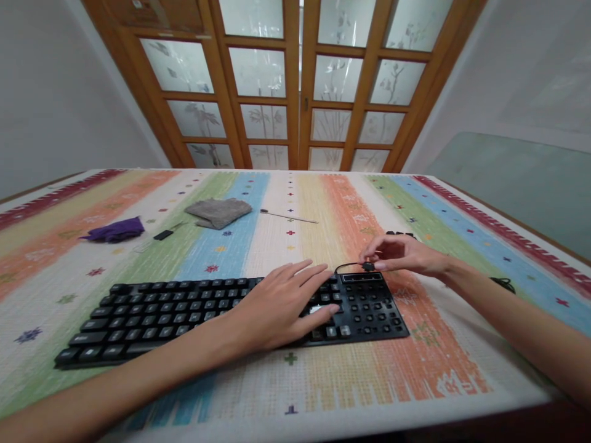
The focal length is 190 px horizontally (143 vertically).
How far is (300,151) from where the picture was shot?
6.829ft

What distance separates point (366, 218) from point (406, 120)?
6.407ft

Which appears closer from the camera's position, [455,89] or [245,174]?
[245,174]

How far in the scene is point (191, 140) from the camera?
6.561ft

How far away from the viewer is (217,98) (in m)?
1.676

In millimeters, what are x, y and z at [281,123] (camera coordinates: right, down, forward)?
(-129, -1277, 1899)

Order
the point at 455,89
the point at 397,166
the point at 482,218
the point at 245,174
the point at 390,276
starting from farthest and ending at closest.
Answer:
the point at 397,166, the point at 455,89, the point at 245,174, the point at 482,218, the point at 390,276

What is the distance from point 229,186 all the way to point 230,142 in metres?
1.635

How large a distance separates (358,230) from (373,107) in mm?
1917

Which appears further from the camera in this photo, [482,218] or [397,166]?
[397,166]

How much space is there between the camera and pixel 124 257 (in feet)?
1.319

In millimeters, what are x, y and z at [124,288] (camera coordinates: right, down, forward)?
(-261, 138, 318)

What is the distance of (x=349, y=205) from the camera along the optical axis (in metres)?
0.586

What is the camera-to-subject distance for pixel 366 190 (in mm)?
679

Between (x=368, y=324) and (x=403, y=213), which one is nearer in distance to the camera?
(x=368, y=324)

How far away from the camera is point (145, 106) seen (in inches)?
68.61

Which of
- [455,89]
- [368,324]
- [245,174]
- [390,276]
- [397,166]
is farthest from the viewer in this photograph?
[397,166]

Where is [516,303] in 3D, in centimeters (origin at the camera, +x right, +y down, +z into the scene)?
(27.8, 13.7, 21.6)

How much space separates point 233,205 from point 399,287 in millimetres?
462

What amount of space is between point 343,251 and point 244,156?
209.9 centimetres

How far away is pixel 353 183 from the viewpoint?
72.6cm

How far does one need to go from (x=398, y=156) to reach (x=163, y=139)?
2418 mm

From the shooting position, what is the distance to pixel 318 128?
1.906 meters
